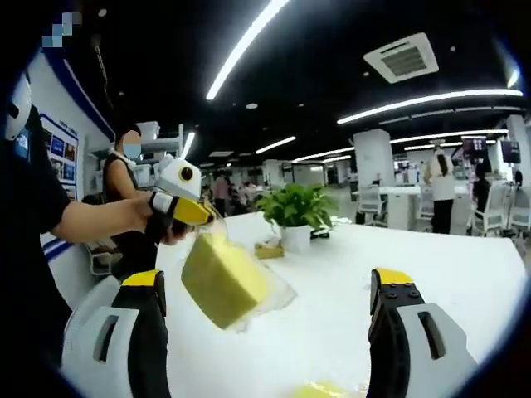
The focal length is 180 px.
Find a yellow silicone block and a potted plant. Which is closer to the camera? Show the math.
Yellow silicone block: at (224, 279), depth ≈ 13.0 cm
Potted plant: at (299, 207), depth ≈ 72.8 cm
Comparison: 13.0 < 72.8
Answer: yellow silicone block
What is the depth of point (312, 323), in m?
0.320
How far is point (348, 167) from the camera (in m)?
5.001
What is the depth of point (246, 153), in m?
5.527
